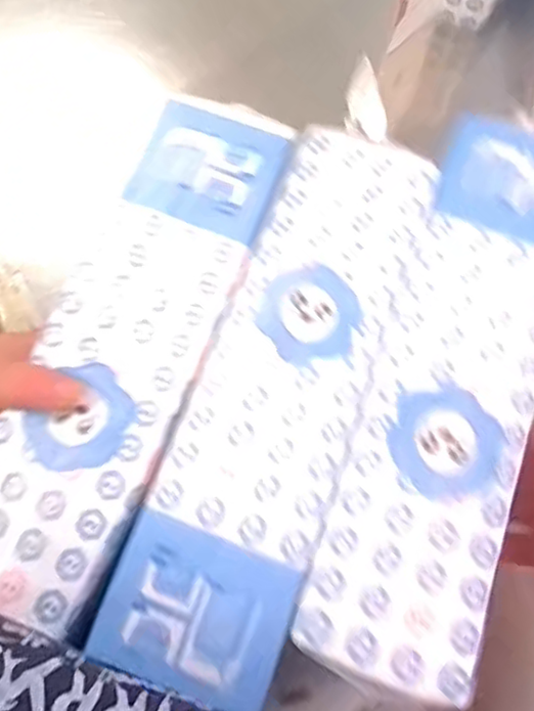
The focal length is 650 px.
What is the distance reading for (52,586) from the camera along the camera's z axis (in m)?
0.336

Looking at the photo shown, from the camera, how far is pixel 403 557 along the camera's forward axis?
338 millimetres

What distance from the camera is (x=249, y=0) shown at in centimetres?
108.4

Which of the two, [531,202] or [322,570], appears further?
[531,202]

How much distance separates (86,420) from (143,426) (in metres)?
0.031

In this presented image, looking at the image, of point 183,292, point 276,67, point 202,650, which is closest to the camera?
point 202,650

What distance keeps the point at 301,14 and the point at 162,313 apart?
3.137 feet

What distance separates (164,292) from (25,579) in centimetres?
16.1

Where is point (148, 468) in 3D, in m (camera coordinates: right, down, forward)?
(-0.062, 0.058, 0.351)

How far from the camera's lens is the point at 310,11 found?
1.102 meters

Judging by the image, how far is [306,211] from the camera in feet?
1.251

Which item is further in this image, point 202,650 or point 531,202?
point 531,202

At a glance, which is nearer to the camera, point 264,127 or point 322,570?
point 322,570

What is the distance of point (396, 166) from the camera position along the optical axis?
38.8 centimetres

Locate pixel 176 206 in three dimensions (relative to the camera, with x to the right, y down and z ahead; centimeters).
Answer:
(-5.5, -9.1, 38.5)

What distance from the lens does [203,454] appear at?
0.348 meters

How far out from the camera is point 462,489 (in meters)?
0.346

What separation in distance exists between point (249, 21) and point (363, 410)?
0.991m

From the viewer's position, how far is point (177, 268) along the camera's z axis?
0.374 metres

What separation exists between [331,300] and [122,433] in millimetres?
136

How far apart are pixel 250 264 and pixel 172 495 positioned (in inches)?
5.26

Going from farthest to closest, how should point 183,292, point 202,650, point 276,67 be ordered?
point 276,67
point 183,292
point 202,650

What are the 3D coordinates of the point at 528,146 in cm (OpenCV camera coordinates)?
(16.2, -13.0, 38.9)
